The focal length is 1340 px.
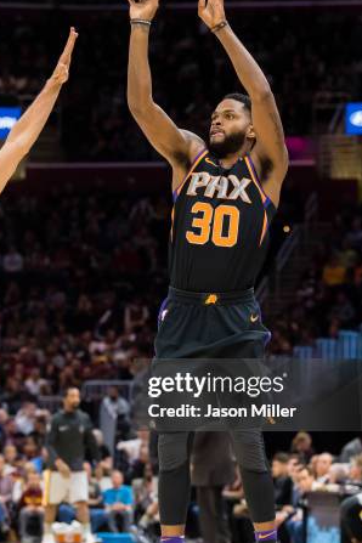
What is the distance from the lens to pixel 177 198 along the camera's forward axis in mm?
7024

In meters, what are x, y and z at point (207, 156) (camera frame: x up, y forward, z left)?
(0.61, 7.13, -0.14)

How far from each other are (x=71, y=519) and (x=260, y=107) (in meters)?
12.4

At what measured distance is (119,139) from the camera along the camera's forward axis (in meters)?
32.1

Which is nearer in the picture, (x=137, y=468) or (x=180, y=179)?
(x=180, y=179)

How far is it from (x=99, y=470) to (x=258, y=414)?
12545 mm

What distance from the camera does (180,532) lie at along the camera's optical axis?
6.93 meters

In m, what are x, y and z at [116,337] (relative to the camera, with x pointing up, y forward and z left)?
(-1.32, 27.03, 1.31)

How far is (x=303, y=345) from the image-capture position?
77.6 feet

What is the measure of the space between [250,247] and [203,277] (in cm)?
29

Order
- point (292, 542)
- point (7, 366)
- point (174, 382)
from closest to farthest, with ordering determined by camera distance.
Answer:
point (174, 382), point (292, 542), point (7, 366)

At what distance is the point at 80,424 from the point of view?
1754 cm

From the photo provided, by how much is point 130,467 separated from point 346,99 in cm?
1437

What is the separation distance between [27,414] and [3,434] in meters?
0.76

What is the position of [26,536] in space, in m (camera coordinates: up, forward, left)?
(-3.76, 19.03, 2.20)

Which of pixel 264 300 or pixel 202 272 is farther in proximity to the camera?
pixel 264 300

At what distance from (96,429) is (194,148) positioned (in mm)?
15148

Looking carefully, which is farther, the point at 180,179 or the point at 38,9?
the point at 38,9

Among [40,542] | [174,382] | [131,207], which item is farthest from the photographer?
[131,207]

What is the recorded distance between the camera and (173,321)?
22.7 feet

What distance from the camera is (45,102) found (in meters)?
7.51

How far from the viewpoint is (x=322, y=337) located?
953 inches

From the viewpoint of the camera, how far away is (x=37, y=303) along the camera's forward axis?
2826 centimetres
